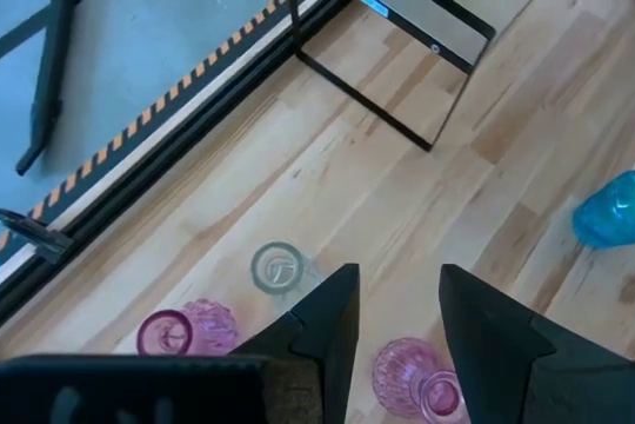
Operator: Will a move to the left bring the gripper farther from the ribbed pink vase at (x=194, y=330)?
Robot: no
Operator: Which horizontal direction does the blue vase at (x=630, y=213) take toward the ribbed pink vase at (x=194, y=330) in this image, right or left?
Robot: left
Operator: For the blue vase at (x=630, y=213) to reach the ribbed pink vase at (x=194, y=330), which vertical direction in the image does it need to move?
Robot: down
